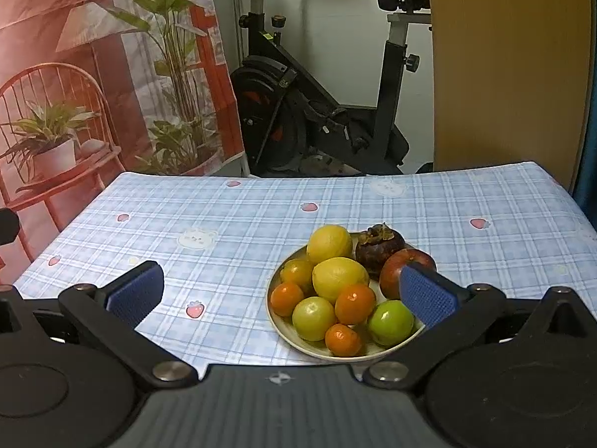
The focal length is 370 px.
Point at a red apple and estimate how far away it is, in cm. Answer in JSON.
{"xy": [391, 272], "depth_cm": 36.1}
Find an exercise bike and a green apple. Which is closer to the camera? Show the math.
Exercise bike: at (292, 119), depth ≈ 140.6 cm
Green apple: at (313, 317), depth ≈ 34.9 cm
Compare the depths: 34.9 < 140.6
Answer: green apple
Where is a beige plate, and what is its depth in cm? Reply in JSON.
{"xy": [283, 326], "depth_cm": 37.1}
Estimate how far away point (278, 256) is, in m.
0.500
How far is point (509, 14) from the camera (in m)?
0.495
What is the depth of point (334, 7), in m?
1.372
